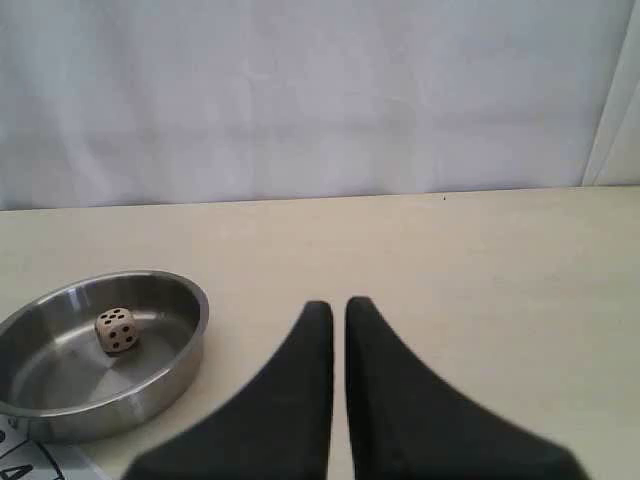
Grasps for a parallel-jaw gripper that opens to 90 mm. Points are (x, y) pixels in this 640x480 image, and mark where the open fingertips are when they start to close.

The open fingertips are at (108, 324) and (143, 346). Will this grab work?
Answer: Yes

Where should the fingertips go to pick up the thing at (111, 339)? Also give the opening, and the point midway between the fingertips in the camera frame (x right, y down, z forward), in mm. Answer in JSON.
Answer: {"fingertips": [[87, 349], [149, 328]], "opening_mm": 53, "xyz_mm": [-179, 107, 446]}

